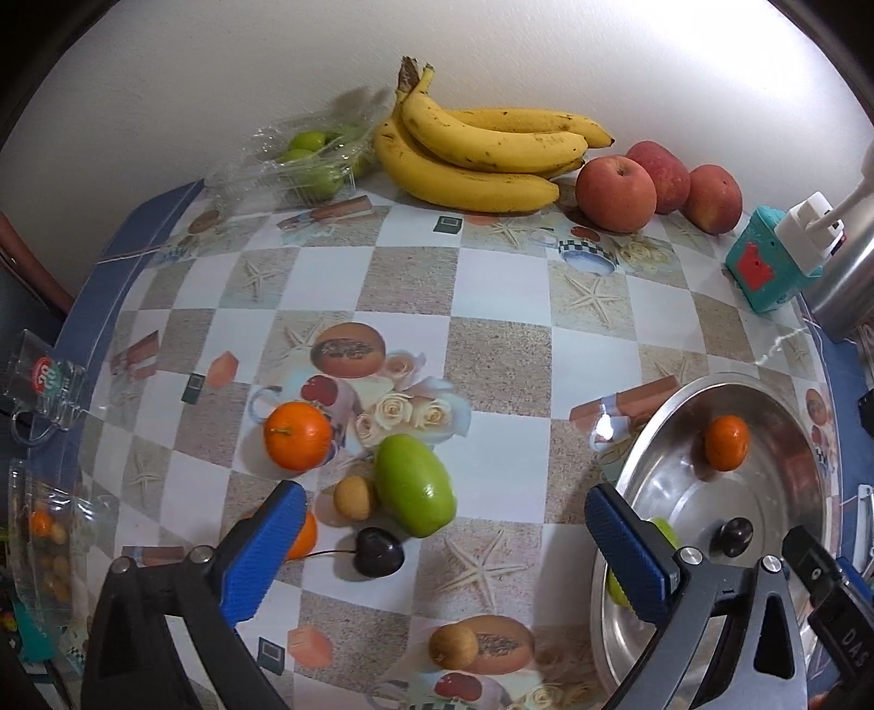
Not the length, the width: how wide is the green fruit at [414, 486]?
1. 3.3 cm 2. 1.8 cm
1.
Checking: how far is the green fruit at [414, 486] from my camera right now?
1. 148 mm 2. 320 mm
1.
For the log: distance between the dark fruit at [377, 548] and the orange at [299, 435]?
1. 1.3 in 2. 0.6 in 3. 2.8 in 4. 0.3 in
3.
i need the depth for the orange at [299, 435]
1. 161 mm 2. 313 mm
1.
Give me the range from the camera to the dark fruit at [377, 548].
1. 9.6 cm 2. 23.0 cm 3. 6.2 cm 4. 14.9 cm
4.
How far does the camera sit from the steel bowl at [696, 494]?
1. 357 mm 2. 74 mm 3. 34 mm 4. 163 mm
4.
